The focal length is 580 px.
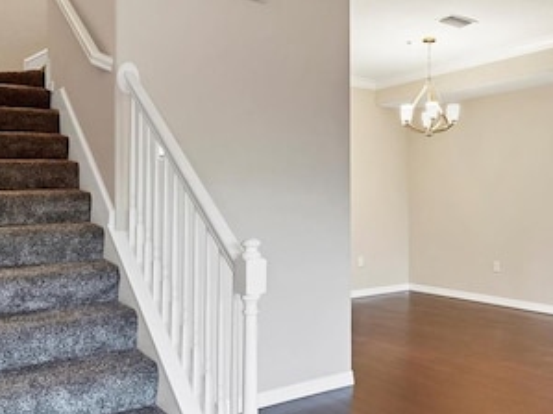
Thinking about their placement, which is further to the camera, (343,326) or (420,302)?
(420,302)

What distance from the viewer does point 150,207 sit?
8.83ft

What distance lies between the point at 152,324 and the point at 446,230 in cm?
539

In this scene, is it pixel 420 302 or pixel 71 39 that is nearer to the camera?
pixel 71 39

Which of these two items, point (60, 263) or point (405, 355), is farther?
point (405, 355)

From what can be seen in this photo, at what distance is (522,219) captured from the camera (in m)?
6.23

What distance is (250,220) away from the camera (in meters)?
3.44

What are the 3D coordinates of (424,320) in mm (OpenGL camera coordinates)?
(1504, -1151, -5703)

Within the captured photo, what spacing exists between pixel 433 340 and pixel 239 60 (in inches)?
115

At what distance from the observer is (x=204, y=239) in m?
2.27

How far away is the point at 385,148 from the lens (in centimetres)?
754

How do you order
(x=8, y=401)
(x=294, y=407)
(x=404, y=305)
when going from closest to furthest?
(x=8, y=401)
(x=294, y=407)
(x=404, y=305)

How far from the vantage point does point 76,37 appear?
3491mm

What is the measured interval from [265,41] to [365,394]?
2239mm

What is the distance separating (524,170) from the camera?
6.22 m

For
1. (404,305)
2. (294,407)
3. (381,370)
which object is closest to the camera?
(294,407)

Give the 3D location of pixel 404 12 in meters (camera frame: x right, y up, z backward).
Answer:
(1.06, 1.60, -4.76)

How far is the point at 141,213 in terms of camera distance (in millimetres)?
2769

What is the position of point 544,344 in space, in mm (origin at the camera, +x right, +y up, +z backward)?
(2262, -1161, -4628)

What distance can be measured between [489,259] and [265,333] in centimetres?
404

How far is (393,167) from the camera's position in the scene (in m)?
7.62

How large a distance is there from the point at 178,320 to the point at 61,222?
1.07m

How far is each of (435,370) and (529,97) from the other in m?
3.62
